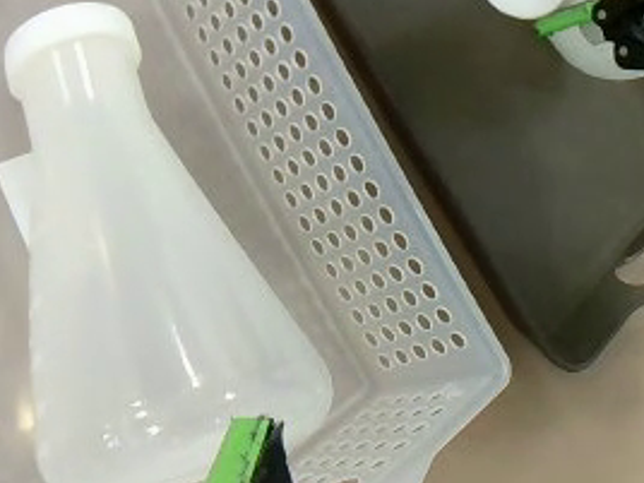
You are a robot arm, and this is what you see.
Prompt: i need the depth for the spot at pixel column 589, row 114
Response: approximately 21.1 inches

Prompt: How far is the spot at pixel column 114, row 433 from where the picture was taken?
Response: approximately 10.1 inches

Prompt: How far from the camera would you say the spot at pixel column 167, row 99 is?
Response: approximately 14.8 inches

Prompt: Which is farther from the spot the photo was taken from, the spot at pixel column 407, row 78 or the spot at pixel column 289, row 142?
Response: the spot at pixel column 407, row 78

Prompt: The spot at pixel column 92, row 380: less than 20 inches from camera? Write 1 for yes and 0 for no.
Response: 1

